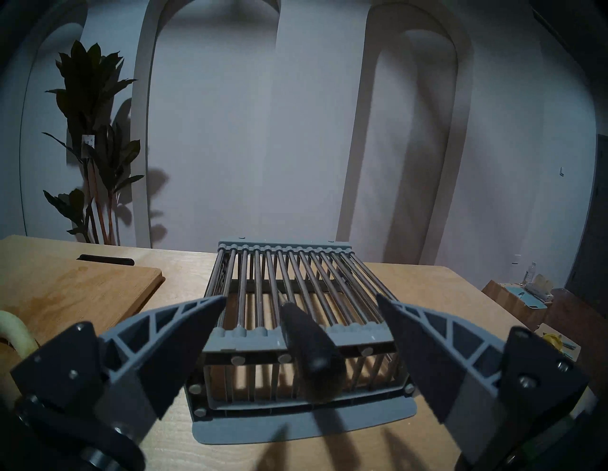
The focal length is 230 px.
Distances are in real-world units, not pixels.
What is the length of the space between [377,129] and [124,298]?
5.484 feet

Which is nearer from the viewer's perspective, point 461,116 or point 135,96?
point 135,96

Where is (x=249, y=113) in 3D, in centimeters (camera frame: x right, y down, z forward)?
(-32.5, -77.6, 141.0)

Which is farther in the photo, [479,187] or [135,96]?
[479,187]

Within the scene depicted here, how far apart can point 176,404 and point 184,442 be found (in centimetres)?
4.0

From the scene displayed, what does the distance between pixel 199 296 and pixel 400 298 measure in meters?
0.344

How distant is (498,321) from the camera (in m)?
0.357

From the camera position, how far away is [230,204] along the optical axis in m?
1.577

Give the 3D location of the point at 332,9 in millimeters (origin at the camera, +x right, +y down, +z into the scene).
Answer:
(184, -1295, 1104)

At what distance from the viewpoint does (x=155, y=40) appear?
1179 millimetres

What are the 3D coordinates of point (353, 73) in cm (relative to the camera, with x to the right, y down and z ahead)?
(30.5, -93.7, 123.2)

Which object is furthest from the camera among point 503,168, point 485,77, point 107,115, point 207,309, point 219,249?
point 503,168

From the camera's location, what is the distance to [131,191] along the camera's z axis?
1303 millimetres

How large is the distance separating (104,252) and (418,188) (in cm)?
185.1

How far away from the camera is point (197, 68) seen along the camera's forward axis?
1.286 metres

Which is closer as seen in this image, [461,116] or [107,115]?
[107,115]

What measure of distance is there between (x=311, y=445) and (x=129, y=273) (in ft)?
1.169

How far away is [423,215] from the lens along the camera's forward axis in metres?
1.759

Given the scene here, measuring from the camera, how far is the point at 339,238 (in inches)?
68.41

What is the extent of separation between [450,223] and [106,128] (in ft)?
7.541

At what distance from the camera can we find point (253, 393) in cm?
18.3

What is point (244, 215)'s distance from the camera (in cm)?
161.2

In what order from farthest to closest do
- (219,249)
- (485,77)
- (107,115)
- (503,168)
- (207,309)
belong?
(503,168), (485,77), (107,115), (219,249), (207,309)
